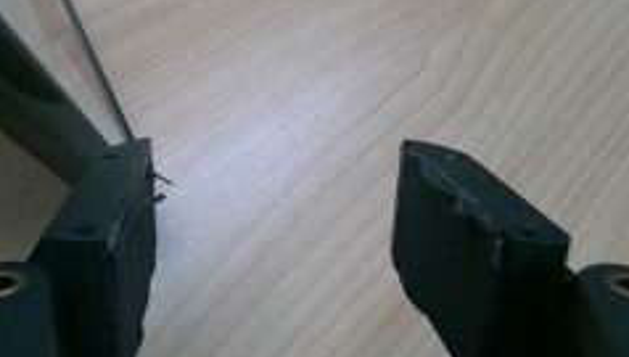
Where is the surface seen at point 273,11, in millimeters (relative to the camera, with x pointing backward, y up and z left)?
(-213, 62, 16)

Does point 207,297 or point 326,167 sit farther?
point 326,167

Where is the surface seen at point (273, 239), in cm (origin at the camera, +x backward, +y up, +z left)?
(-17.3, -1.8, 1.3)

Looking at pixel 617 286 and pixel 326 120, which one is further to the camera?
pixel 326 120

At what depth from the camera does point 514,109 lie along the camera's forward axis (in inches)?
8.79

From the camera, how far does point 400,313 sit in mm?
175

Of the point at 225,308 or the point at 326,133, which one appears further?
the point at 326,133

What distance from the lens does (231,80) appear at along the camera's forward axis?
194 mm

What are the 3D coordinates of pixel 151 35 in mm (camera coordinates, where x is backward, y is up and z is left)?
(-193, 50, 56)

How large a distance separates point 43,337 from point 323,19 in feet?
0.589

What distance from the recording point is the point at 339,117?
0.200m

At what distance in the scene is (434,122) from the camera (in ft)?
0.691

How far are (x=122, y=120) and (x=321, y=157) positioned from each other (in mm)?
65

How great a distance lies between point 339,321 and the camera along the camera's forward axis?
0.168 m

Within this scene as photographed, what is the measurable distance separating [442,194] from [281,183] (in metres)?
0.094

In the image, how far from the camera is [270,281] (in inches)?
6.57

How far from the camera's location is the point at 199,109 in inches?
7.29

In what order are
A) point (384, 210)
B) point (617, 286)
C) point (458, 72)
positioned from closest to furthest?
point (617, 286) < point (384, 210) < point (458, 72)

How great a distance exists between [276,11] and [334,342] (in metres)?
0.120

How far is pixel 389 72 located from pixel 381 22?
2.3 cm

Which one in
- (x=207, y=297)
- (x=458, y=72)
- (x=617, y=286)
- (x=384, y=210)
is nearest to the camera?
(x=617, y=286)

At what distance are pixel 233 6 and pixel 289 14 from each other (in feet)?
0.069

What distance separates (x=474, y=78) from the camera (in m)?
0.225
